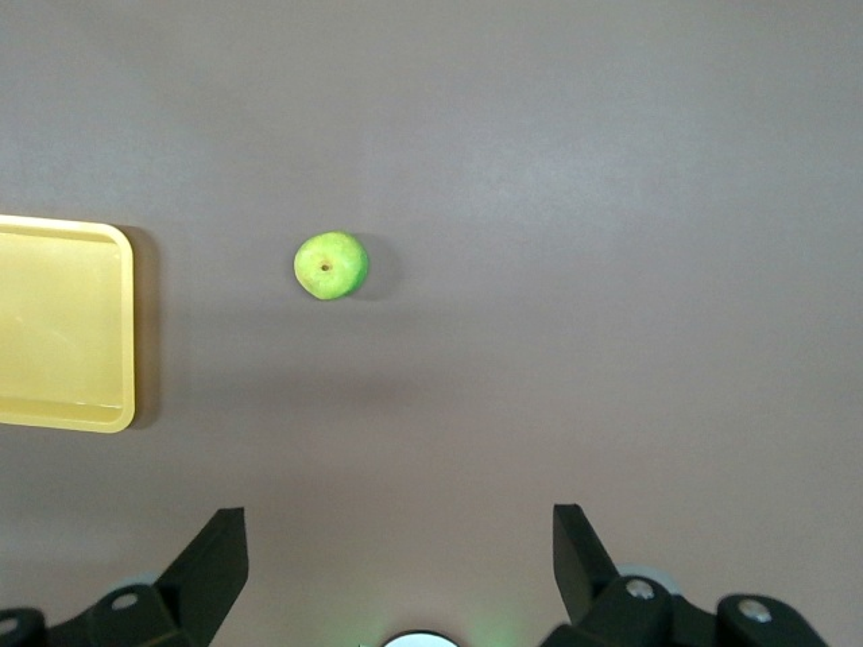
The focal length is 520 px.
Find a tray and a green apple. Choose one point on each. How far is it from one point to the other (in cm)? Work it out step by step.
Tray: at (68, 290), depth ~ 65.6 cm
Green apple: at (331, 263), depth ~ 57.4 cm
Offset across the image ~ 35.2 cm
Depth offset = 65.6 - 57.4 = 8.2 cm
Distance = sqrt(offset across the image**2 + depth offset**2) = sqrt(35.2**2 + 8.2**2) = 36.1 cm
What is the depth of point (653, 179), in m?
0.604
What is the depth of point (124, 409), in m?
0.651
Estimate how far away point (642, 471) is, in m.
0.670
